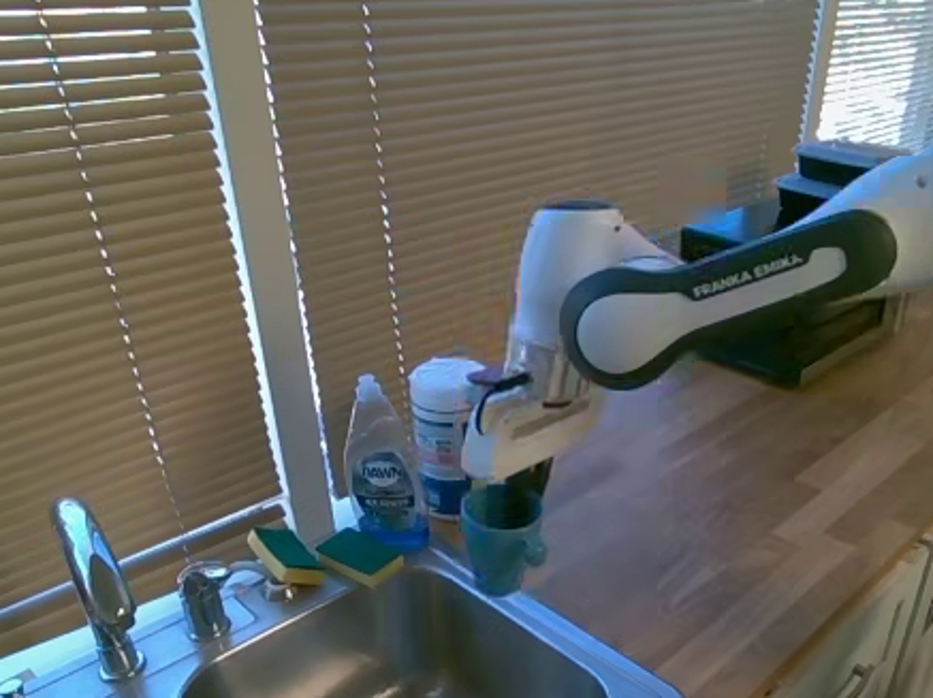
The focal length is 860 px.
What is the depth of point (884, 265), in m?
0.630
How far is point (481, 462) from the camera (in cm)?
80.9
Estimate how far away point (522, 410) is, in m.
0.808
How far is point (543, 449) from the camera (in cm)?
87.1
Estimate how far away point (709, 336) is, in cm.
67.2
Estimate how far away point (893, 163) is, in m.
0.660
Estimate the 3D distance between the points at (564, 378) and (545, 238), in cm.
13.1
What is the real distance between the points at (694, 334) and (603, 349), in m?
0.073
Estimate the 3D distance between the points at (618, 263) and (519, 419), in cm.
16.8
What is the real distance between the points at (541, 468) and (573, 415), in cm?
6.5
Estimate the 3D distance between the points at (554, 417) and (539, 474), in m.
0.070
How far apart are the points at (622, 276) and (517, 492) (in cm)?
29.5
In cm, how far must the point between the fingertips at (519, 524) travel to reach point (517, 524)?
1.0
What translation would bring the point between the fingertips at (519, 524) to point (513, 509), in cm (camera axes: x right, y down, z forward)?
-0.7, -1.7, -1.6
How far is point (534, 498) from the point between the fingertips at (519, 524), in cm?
3.9
